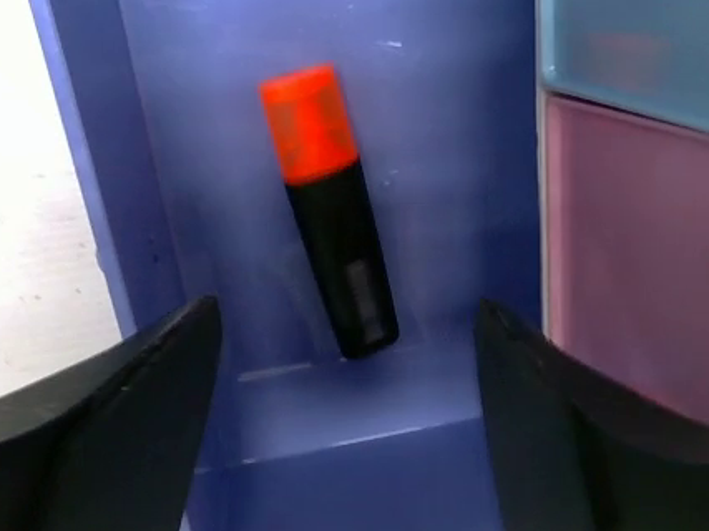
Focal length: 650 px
Work out how far point (655, 306) is from the camera's viewpoint. A rough figure will do. 12 centimeters
Depth estimate for point (470, 418), please. A rough figure will do. 28 centimeters
How far is point (122, 57) from where the picture was taken? A rough figure will do. 20 centimeters
Is point (389, 460) nearer to the point the photo was taken from than point (681, 233)? No
Along the camera's depth axis, how much farther is point (405, 435) than point (153, 223)? A rough figure will do. 7 centimeters
If you measured straight from point (122, 57) to point (153, 223) with a ruler, what would you get? A rough figure will do. 5 centimeters
